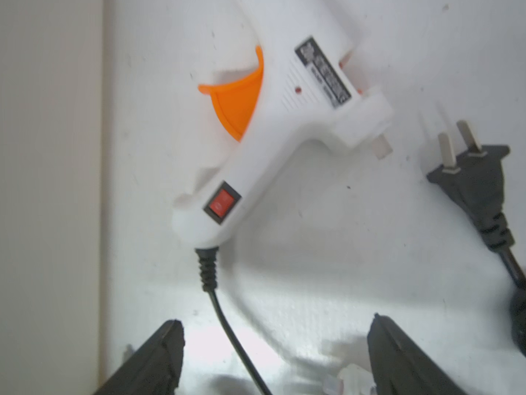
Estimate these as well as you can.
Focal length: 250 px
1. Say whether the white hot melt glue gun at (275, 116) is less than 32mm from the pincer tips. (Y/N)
N.
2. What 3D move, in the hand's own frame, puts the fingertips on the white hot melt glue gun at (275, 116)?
6mm to the right; 64mm up; 42mm forward.
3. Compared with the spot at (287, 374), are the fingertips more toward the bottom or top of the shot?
Top.
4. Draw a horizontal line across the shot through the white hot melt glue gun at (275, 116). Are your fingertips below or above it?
Below.
